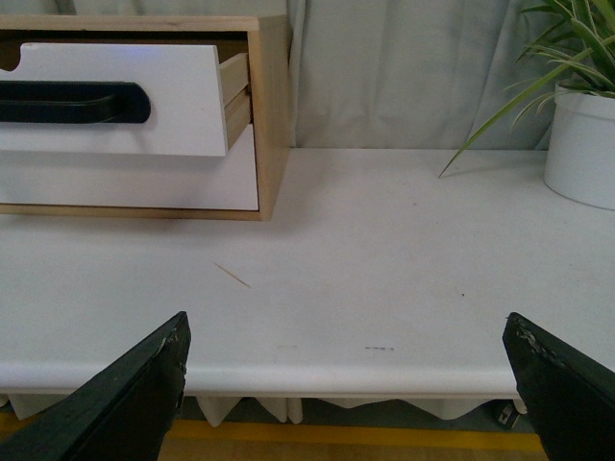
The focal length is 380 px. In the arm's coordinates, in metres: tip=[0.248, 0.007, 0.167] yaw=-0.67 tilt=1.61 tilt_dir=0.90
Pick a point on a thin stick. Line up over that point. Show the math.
Thin stick: pixel (233, 275)
Spot straight below the gripper: below the image
Error right in the image ≈ -0.081 m
Error up in the image ≈ 0.218 m
Image right, in the arm's axes = (cos(yaw), sin(yaw)) = (cos(-0.67), sin(-0.67)) = (0.784, -0.621)
Image up, in the arm's axes = (-sin(yaw), cos(yaw)) = (0.621, 0.784)
Move = error right · image right + error up · image up = -0.081 · (0.784, -0.621) + 0.218 · (0.621, 0.784) = (0.072, 0.221) m
New position = tip + move = (0.248, 0.007) + (0.072, 0.221) = (0.320, 0.228) m
Distance to move = √(0.072² + 0.221²) = 0.232 m
Lined up before the move (within 0.02 m)? 0.232 ≥ 0.02, so no
